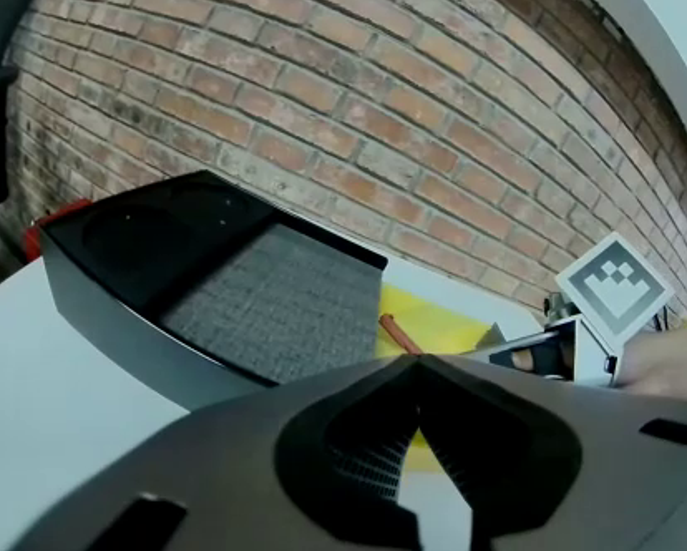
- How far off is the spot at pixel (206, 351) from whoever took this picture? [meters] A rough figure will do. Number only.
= 0.13
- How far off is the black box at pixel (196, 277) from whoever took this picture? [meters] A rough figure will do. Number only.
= 0.18
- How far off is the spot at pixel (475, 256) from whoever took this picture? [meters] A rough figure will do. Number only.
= 0.49
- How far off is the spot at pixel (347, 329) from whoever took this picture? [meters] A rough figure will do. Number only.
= 0.21
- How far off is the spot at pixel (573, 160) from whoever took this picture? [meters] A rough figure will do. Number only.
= 0.34
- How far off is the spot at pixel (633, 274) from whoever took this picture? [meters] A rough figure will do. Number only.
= 0.09
